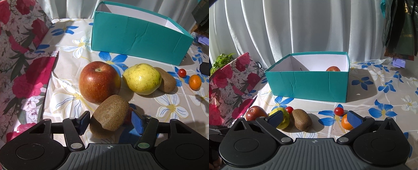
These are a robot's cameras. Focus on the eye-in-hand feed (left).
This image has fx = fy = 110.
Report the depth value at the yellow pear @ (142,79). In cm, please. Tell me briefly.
That's 18.3 centimetres.

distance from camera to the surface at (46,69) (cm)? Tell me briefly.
Estimated at 23.1 centimetres.

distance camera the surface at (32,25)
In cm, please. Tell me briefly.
About 26.8 centimetres.

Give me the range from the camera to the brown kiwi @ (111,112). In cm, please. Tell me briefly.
Roughly 12.9 centimetres.

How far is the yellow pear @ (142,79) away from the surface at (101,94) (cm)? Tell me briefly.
Straight line: 7.3 centimetres.

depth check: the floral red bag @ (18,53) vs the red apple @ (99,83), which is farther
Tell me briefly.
The floral red bag is the farther one.

